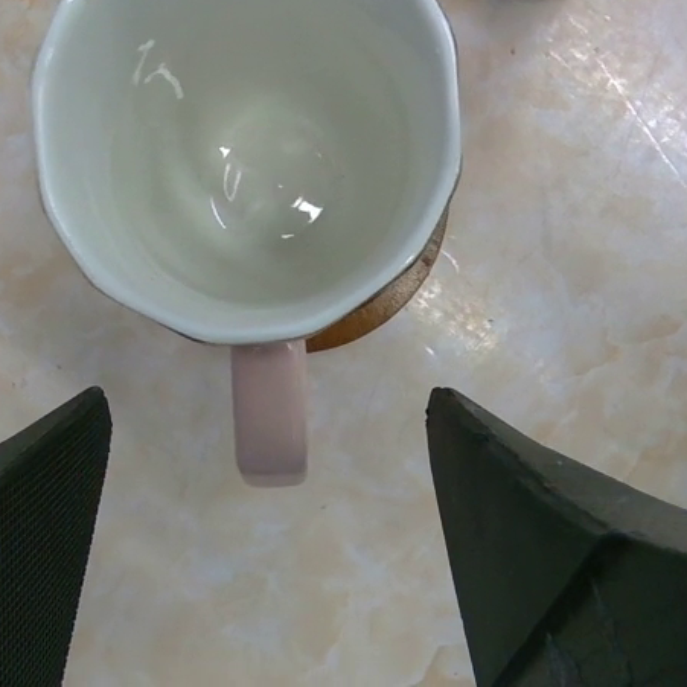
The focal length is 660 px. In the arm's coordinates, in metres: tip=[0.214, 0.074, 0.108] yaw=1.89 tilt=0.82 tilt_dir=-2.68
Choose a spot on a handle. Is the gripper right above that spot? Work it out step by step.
Handle: at (268, 366)
Spot straight below the gripper: (268, 406)
Offset right in the image ≈ 0.003 m
Offset up in the image ≈ 0.011 m
Image right, in the arm's axes = (cos(yaw), sin(yaw)) = (cos(1.89), sin(1.89)) = (-0.314, 0.949)
Image up, in the arm's axes = (-sin(yaw), cos(yaw)) = (-0.949, -0.314)
Move = offset right * image right + offset up * image up = 0.003 * (-0.314, 0.949) + 0.011 * (-0.949, -0.314) = (-0.011, -0.001) m
Goal = tip + move = (0.214, 0.074) + (-0.011, -0.001) = (0.203, 0.073) m
Length of the move = sqrt((-0.011)^2 + (-0.001)^2) = 0.011 m
Lined up (within 0.02 m)? 0.011 < 0.02, so yes
